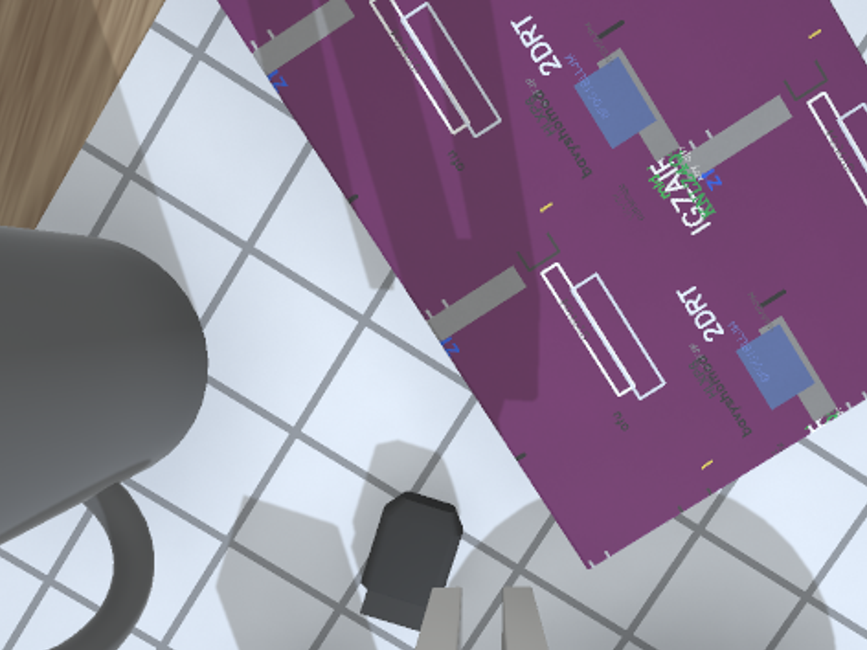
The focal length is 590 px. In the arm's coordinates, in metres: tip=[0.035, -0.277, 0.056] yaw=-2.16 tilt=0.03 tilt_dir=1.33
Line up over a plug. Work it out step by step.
Plug: at (410, 559)
Going straight down, the gripper lands at: (486, 540)
Offset right in the image ≈ -0.023 m
Offset up in the image ≈ -0.001 m
Image right, in the arm's axes = (cos(yaw), sin(yaw)) = (cos(-2.16), sin(-2.16)) = (-0.556, -0.831)
Image up, in the arm's axes = (-sin(yaw), cos(yaw)) = (0.831, -0.556)
Move = offset right · image right + offset up · image up = -0.023 · (-0.556, -0.831) + (-0.001) · (0.831, -0.556) = (0.012, 0.020) m
New position = tip + move = (0.035, -0.277) + (0.012, 0.020) = (0.047, -0.257) m
Length of the move = √(0.012² + 0.020²) = 0.023 m
Lined up already (within 0.02 m)? 0.023 ≥ 0.02, so no
